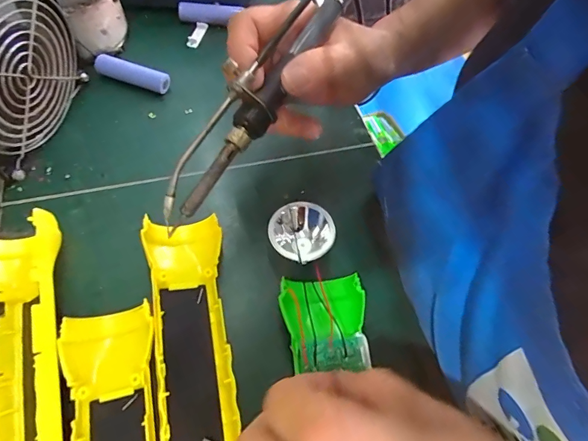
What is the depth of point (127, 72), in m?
0.342
